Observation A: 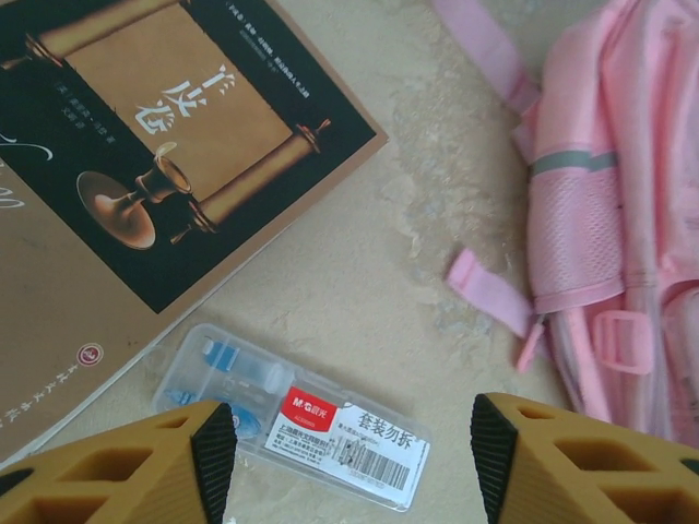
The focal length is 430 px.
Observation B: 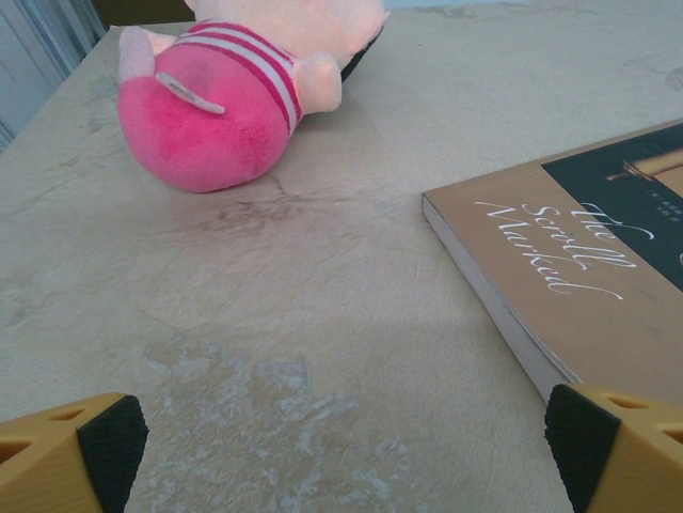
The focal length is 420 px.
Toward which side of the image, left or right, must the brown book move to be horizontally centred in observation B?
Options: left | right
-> left
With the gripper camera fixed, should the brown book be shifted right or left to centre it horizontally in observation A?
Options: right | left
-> right
